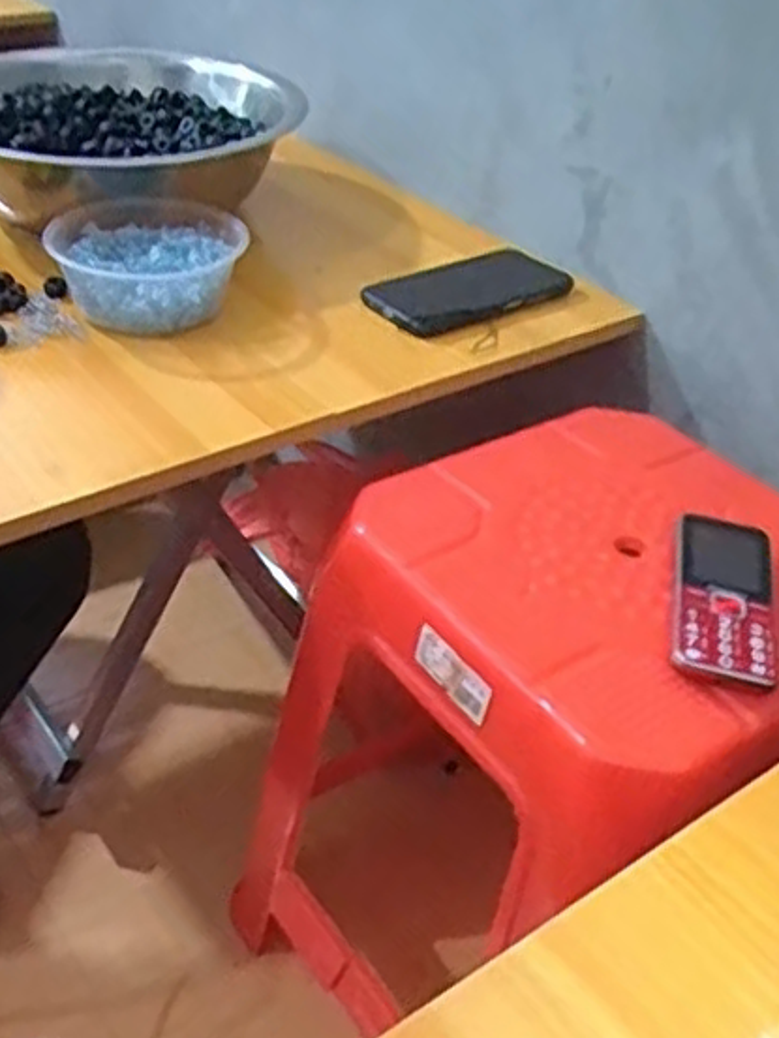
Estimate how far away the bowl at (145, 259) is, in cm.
78.0
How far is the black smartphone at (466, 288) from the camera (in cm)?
81.0
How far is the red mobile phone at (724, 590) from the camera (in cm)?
57.3
